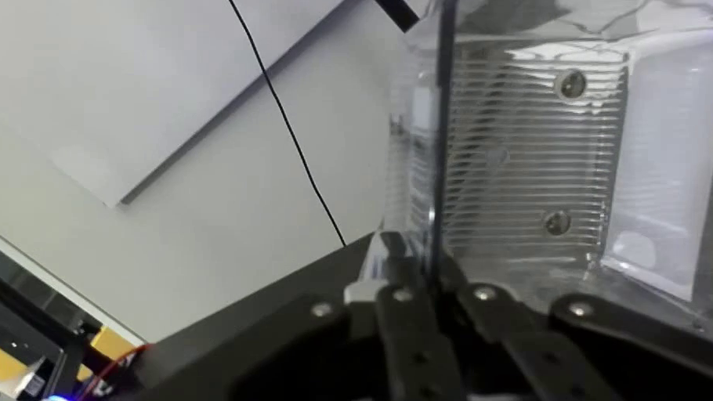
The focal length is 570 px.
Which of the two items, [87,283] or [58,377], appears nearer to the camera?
[58,377]

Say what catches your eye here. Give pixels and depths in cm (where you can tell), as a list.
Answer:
- container [537,151]
- thin black cable [261,64]
- pale wall [231,261]: 122.3 cm

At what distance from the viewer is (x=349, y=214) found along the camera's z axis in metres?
1.135

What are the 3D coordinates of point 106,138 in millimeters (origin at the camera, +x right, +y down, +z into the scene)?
(-476, -119, 1064)

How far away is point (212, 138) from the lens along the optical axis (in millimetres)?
1063

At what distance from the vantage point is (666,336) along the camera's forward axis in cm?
11.6

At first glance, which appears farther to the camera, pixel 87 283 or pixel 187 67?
pixel 87 283

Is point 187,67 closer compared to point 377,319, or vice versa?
point 377,319

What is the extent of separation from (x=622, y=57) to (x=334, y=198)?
36.47 inches

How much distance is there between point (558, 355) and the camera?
10.1 cm

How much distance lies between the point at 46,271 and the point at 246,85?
64.2 centimetres

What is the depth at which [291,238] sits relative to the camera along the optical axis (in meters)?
1.179

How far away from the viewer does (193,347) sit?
2.227ft

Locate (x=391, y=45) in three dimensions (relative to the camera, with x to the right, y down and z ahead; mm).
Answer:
(56, -254, 957)

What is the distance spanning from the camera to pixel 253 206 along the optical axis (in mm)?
1143

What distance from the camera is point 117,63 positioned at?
0.986m

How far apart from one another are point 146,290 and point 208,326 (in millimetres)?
661

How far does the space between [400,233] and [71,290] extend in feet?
4.163
